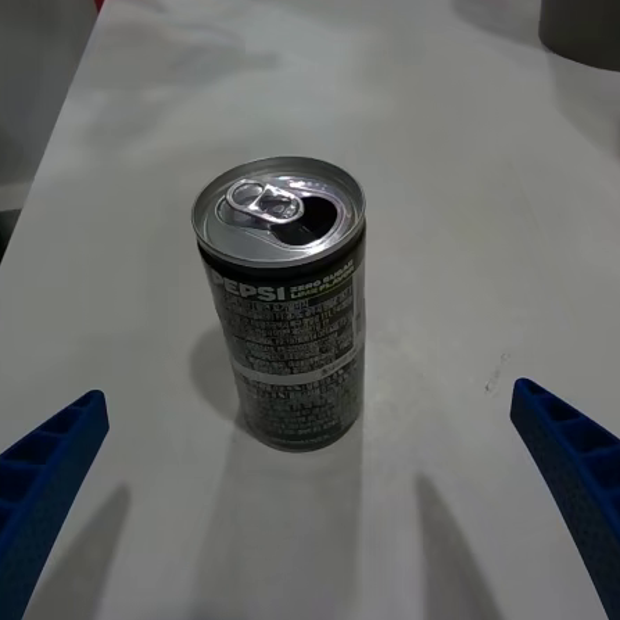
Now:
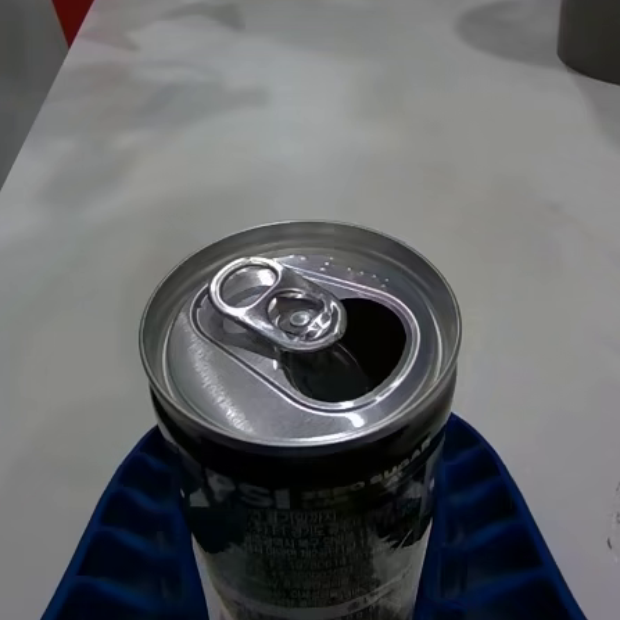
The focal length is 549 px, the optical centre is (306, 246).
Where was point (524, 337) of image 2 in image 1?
[458, 260]
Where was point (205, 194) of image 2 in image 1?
[223, 143]
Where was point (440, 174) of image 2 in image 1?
[416, 135]
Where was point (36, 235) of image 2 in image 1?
[87, 169]
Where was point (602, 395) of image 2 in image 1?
[506, 301]
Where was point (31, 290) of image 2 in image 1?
[87, 210]
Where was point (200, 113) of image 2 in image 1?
[220, 72]
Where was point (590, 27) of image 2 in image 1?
[562, 12]
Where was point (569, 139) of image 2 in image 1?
[528, 111]
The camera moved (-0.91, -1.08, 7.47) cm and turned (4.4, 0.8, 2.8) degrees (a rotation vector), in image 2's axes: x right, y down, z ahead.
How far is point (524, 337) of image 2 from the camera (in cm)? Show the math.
Match in image 1: (458, 260)
Lens distortion: small
With the camera's turn undone = (458, 260) rotated by (-4.4, -0.8, -2.8) degrees = (452, 295)
Shift in x = 452 − 524 = -72 px
Pixels from centre = 452 − 306 = 146 px
Depth = (focal length × move right − pixels from centre × move ahead) ÷ shift = (549 × (-0.91) − 146 × 7.47) ÷ (-72) = (-499.59 − 1090.62) ÷ (-72) = -1590.21 ÷ (-72) = 22.1 cm
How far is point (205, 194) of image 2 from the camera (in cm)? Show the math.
Match in image 1: (223, 143)
Lens distortion: small
With the camera's turn undone = (223, 143) rotated by (-4.4, -0.8, -2.8) degrees = (212, 190)
Shift in x = 212 − 205 = 7 px, too small to triangulate
Depth by eye ≈ 32.2 cm
